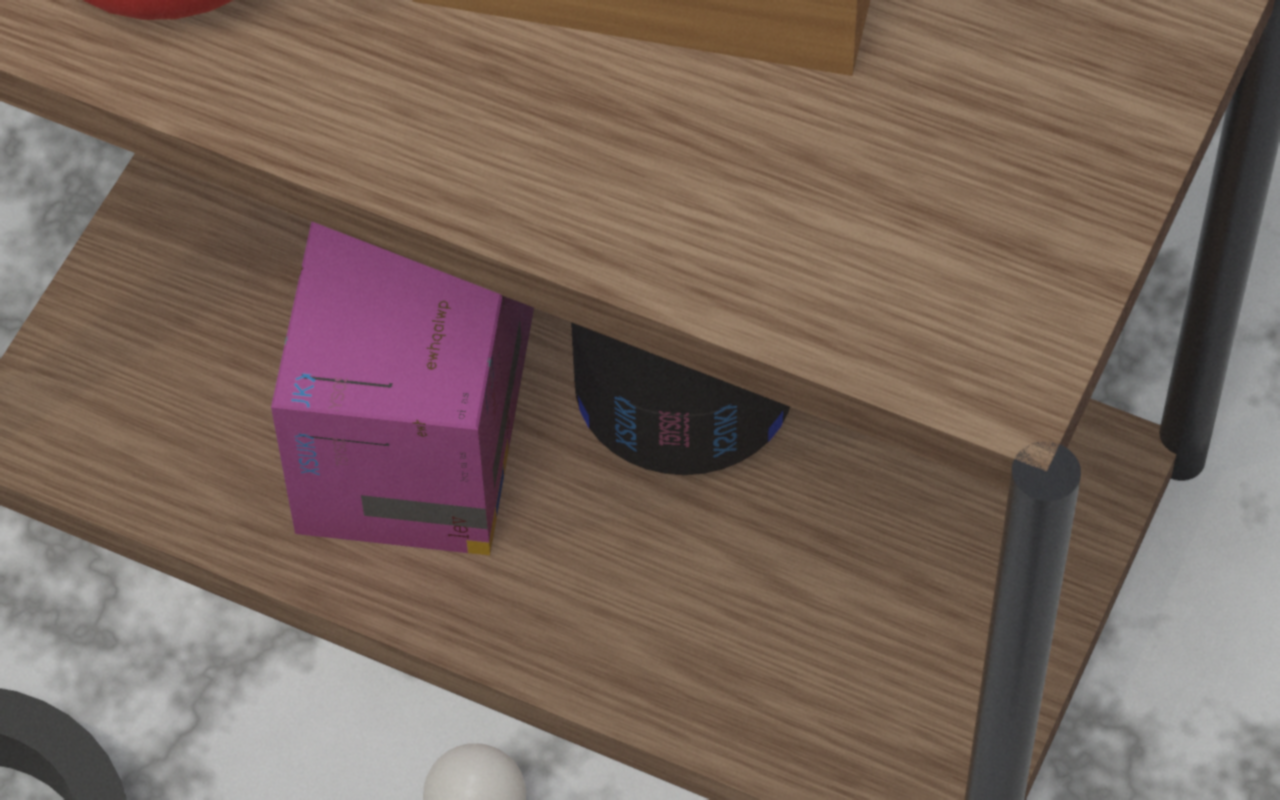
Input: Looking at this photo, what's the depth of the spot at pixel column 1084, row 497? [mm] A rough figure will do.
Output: roughly 1133 millimetres
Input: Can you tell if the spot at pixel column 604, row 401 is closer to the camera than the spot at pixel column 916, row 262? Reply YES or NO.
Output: NO
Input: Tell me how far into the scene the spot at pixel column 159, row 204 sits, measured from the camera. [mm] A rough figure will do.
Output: roughly 1195 millimetres
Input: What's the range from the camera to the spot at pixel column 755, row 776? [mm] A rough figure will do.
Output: roughly 1085 millimetres
